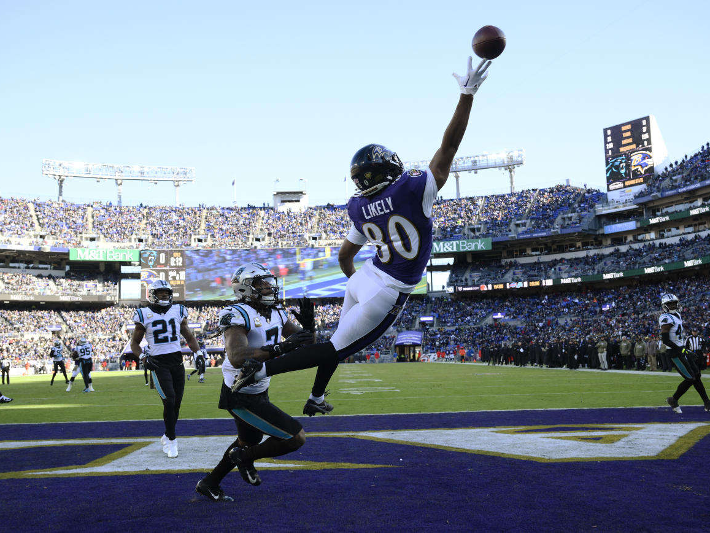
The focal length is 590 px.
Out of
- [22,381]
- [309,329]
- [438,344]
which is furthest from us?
[438,344]

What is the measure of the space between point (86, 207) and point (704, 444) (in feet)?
229

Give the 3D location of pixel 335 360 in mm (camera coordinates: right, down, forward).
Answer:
(-153, 734, 4579)

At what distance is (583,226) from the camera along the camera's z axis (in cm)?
5623

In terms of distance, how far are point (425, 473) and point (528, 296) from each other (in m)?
55.7

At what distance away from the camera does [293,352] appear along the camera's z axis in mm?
4523

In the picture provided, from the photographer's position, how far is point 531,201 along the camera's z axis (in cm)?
6530

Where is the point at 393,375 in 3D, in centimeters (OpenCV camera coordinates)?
(173, 486, 2622)

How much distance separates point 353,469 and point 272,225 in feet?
206

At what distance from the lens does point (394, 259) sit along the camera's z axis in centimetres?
481

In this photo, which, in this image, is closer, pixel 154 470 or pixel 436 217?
pixel 154 470

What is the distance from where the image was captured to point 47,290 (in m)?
57.5

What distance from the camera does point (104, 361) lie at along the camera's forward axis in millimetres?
45509

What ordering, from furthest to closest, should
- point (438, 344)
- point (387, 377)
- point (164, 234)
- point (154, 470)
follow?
point (164, 234) → point (438, 344) → point (387, 377) → point (154, 470)

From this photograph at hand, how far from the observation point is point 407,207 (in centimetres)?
469

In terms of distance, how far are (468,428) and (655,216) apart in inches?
1974

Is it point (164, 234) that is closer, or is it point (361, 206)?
point (361, 206)

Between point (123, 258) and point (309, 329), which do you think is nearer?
point (309, 329)

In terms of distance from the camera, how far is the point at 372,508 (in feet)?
14.1

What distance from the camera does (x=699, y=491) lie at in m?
4.52

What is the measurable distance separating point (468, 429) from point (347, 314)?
426cm

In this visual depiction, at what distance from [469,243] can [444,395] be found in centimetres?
4863

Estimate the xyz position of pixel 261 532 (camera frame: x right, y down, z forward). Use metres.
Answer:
(-0.62, 1.74, 3.86)
